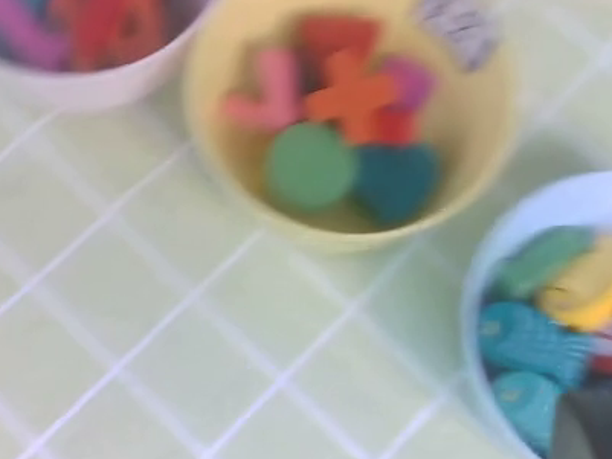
1. Check whether the distance from the camera to the spot at pixel (x=483, y=436) is below 65 centimetres.
Yes
2. Check whether the distance from the camera to the spot at pixel (x=147, y=432) is below 20 centimetres.
No
3. Check whether the distance from the camera to the spot at pixel (x=363, y=453) is below 90 centimetres.
Yes
